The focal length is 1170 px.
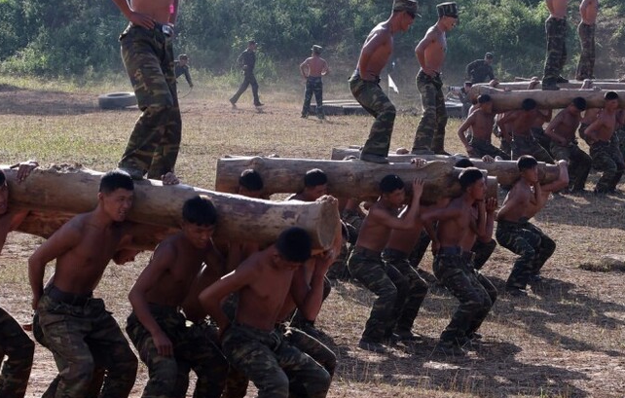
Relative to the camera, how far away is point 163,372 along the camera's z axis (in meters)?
7.10

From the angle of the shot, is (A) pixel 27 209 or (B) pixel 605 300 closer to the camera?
(A) pixel 27 209

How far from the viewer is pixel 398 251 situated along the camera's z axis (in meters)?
10.8

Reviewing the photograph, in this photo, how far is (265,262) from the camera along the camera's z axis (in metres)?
7.17

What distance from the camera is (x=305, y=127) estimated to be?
86.7 ft

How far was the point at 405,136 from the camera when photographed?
24777 mm

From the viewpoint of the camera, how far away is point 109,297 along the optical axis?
37.9 feet

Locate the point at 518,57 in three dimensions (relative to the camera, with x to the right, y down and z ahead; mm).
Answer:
(6888, -4720, 39003)

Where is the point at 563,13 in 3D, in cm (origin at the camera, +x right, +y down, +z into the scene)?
(426, -316, 1978)

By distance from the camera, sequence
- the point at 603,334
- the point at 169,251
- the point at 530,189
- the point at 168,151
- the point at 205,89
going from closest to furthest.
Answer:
1. the point at 169,251
2. the point at 168,151
3. the point at 603,334
4. the point at 530,189
5. the point at 205,89

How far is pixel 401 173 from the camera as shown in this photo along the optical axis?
11.1 m

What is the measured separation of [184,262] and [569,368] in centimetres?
379

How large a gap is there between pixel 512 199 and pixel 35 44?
1373 inches

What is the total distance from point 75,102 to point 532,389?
2576 centimetres

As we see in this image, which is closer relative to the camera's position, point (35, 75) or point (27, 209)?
point (27, 209)

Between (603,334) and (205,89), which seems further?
(205,89)

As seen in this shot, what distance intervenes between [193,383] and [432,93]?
606 centimetres

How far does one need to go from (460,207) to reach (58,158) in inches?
404

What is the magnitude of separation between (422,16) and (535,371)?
3438 cm

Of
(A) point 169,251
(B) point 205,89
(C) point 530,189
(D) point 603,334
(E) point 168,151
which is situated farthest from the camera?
(B) point 205,89

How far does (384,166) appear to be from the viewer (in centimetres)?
1109

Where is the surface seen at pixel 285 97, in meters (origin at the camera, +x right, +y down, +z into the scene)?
(-0.83, -3.12, 36.12)

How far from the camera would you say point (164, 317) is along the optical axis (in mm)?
7388
